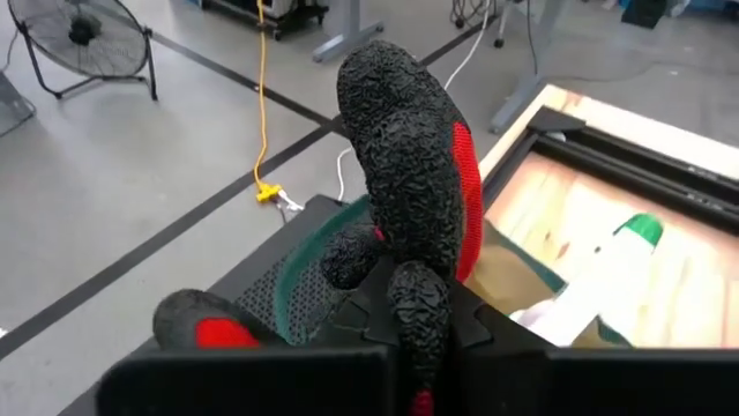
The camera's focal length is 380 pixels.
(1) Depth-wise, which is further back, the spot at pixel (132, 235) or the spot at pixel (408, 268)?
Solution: spot at pixel (132, 235)
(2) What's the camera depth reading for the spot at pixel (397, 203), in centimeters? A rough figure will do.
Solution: 9
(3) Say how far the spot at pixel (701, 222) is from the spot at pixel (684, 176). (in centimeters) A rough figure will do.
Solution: 6
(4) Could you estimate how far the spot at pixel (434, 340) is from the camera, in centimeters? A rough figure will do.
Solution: 7
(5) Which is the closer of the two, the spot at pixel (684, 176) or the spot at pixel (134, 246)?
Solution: spot at pixel (684, 176)
